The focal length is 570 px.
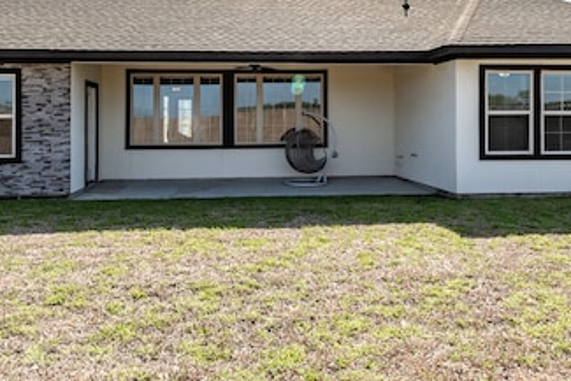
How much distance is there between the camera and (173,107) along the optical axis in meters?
11.5

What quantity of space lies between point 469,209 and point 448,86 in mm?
2306

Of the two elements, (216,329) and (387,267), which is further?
(387,267)

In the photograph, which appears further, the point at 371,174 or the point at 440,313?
the point at 371,174

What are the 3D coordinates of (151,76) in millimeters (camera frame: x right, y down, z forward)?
(-2674, -2306, 11399)

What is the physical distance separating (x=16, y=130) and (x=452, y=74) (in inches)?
279

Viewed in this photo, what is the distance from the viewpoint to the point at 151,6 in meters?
10.8

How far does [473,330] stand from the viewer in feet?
11.5

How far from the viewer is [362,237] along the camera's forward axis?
20.5ft

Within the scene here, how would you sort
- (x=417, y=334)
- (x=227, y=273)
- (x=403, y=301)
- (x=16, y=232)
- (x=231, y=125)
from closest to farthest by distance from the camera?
(x=417, y=334), (x=403, y=301), (x=227, y=273), (x=16, y=232), (x=231, y=125)

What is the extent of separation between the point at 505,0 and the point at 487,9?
2.26 feet

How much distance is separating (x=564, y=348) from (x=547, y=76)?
22.8ft

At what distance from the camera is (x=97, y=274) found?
4848 millimetres

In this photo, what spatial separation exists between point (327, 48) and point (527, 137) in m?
3.57

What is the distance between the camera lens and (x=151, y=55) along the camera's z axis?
8992mm

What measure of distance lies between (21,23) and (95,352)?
823cm

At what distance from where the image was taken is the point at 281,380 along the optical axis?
290cm

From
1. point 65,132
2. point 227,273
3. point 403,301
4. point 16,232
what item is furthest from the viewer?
point 65,132

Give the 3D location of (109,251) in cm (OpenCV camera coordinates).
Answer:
(-171, 59, 566)

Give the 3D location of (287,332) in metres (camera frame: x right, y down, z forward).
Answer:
(0.01, 0.85, 3.51)

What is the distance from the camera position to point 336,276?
15.5ft

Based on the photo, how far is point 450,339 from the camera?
3.39m

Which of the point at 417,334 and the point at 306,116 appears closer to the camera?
the point at 417,334
